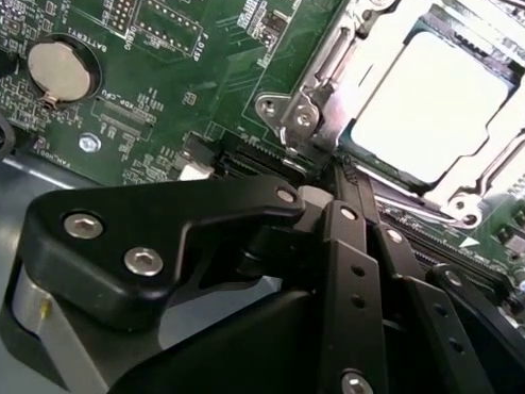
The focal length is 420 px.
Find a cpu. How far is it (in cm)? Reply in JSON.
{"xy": [432, 104], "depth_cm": 14.2}
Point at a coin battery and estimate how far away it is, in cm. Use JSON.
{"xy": [63, 69], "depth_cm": 13.9}
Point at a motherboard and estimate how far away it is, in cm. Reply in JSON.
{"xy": [186, 56], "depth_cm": 14.3}
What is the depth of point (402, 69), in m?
0.136
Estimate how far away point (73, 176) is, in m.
0.167
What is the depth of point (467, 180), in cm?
16.1
